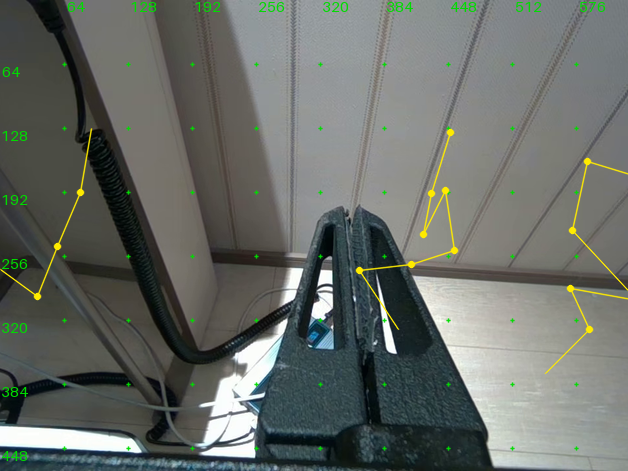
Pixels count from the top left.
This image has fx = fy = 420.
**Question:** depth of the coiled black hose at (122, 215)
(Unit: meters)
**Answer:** 0.448 m.

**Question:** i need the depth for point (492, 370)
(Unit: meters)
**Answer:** 0.802 m.

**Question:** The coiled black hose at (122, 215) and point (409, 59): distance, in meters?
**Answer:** 0.391 m.

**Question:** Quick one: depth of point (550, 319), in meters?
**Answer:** 0.867 m.

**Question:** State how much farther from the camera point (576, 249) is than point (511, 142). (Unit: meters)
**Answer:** 0.165 m.

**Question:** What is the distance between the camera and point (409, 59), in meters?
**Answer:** 0.530 m.

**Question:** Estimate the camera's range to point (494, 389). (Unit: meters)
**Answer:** 0.780 m.

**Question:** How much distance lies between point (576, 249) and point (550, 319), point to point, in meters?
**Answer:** 0.173 m.

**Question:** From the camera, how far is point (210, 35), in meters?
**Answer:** 0.537 m.

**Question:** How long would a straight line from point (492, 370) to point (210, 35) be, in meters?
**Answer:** 0.747 m.

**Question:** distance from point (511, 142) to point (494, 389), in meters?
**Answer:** 0.456 m.

